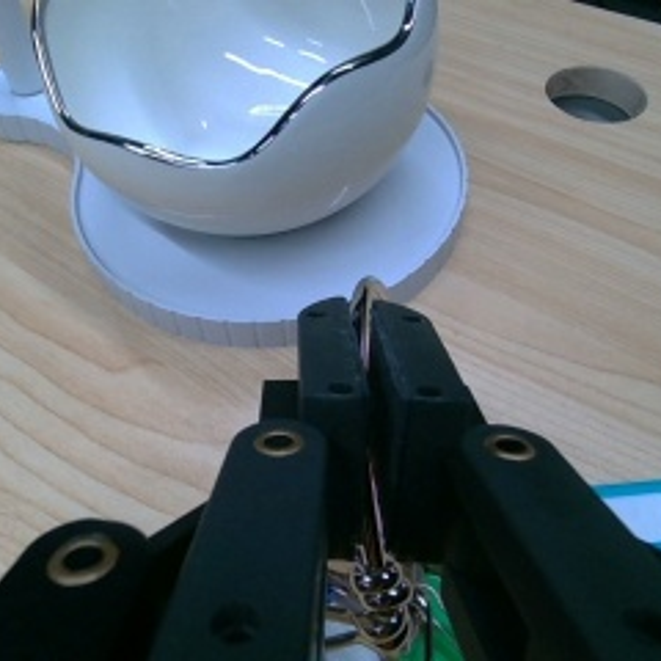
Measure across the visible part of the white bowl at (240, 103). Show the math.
Real span ≈ 11.7 cm
Edge pixels: (59, 118), (420, 118)
Span in pixels = 420 − 59 = 361 px
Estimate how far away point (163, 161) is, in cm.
17.6
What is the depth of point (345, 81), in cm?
16.5
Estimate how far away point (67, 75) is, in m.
0.205
